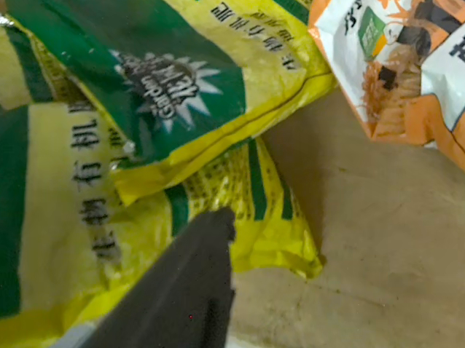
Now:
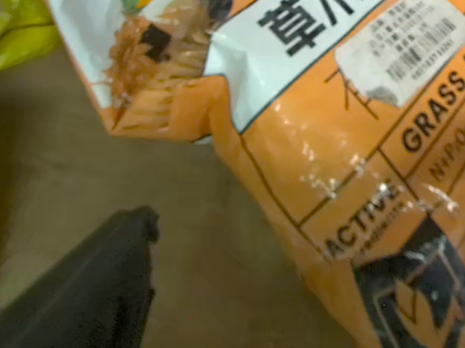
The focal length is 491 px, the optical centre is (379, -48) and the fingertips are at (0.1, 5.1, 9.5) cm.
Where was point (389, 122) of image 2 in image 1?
out of view
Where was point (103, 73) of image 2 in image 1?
[360, 99]
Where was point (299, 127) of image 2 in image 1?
out of view
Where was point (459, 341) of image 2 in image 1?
out of view
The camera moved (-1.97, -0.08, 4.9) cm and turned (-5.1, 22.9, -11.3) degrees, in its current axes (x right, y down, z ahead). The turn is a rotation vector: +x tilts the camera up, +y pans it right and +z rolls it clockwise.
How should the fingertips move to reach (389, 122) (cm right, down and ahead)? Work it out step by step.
Same point in image 1: out of view, so can't triangulate
Depth by eye ≈ 11.4 cm
Right of the camera ≈ 0.2 cm
Down from the camera ≈ 3.7 cm
Offset = (right, down, depth) - fingertips = (0.2, 3.7, 11.4) - (0.1, 5.1, 9.5) = (0.1, -1.4, 1.9) cm
Is that point where the fingertips would close? no
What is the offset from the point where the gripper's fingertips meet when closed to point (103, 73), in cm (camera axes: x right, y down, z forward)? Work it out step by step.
Same point in image 1: (360, 99)
Lens distortion: small, but non-square pixels can throw off triangulation
Depth by eye ≈ 11.0 cm
Right of the camera ≈ -6.2 cm
Down from the camera ≈ 2.5 cm
Offset = (right, down, depth) - fingertips = (-6.2, 2.5, 11.0) - (0.1, 5.1, 9.5) = (-6.3, -2.6, 1.5) cm
Is that point where the fingertips would close? no
